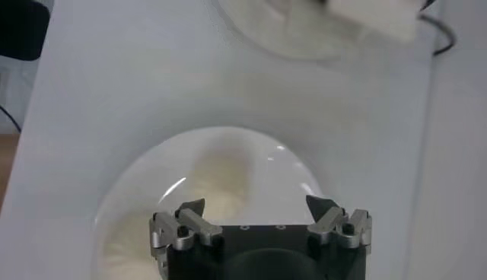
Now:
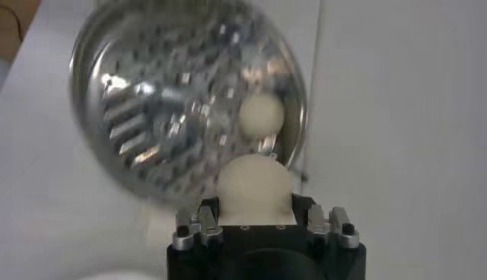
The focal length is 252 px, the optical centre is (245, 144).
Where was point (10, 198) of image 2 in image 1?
[108, 38]
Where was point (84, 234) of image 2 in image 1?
[190, 91]
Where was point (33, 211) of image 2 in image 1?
[134, 57]
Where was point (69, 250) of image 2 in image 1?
[176, 108]
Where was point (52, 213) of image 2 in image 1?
[155, 62]
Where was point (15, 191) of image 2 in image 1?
[113, 30]
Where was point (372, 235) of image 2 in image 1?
out of view
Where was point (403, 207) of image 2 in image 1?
out of view
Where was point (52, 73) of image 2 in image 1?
out of view
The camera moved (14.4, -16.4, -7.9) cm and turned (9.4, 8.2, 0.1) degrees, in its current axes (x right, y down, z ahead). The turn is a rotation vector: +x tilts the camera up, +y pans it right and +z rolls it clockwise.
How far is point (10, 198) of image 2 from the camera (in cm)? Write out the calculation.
Match in image 1: (108, 38)
Lens distortion: small
Without the rotation = (108, 38) rotated by (-9.4, -8.2, -0.1) degrees = (66, 77)
Parallax in y = 77 - 198 = -121 px
Pixels from centre = 77 - 144 = -67 px
Depth = (focal length * move down - pixels from centre * move ahead) / parallax = (252 * (-16.4) - (-67) * (-7.9)) / (-121) = (-4132.8 - 529.3) / (-121) = -4662.1 / (-121) = 38.5 cm
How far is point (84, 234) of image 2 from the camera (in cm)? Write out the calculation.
Match in image 1: (190, 91)
Lens distortion: small
Without the rotation = (190, 91) rotated by (-9.4, -8.2, -0.1) degrees = (152, 132)
Parallax in y = 132 - 234 = -102 px
Pixels from centre = 132 - 144 = -12 px
Depth = (focal length * move down - pixels from centre * move ahead) / parallax = (252 * (-16.4) - (-12) * (-7.9)) / (-102) = (-4132.8 - 94.8) / (-102) = -4227.6 / (-102) = 41.4 cm
